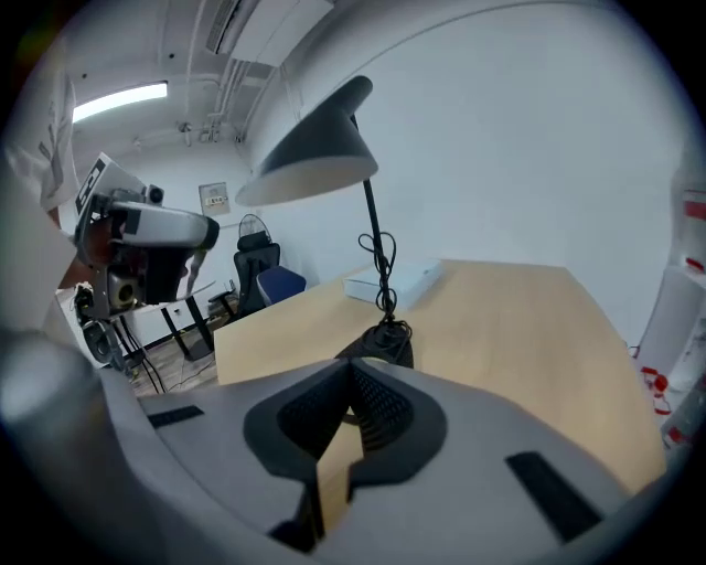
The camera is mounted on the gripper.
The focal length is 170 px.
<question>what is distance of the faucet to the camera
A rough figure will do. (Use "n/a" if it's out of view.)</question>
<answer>n/a</answer>
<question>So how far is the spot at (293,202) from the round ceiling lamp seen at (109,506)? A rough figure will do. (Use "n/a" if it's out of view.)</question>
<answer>n/a</answer>
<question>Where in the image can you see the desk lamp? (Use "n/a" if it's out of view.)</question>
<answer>(314,149)</answer>
